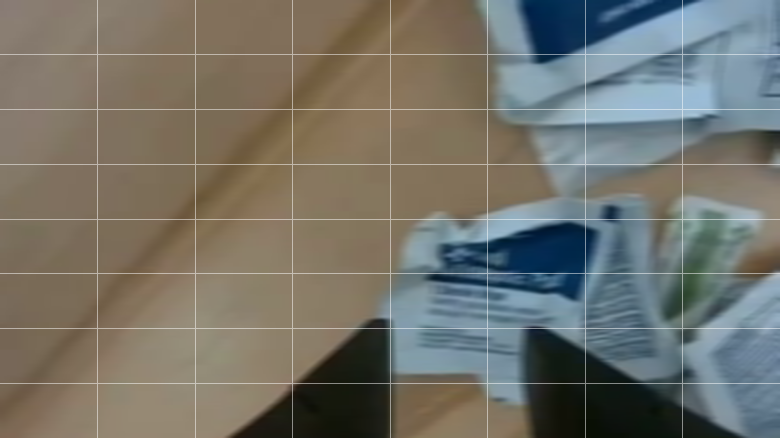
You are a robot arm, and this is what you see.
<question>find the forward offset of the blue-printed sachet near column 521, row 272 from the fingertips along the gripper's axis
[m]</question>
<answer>approx. 0.020 m</answer>
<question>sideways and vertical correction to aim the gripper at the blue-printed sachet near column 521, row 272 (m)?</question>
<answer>0.014 m right and 0.008 m up</answer>
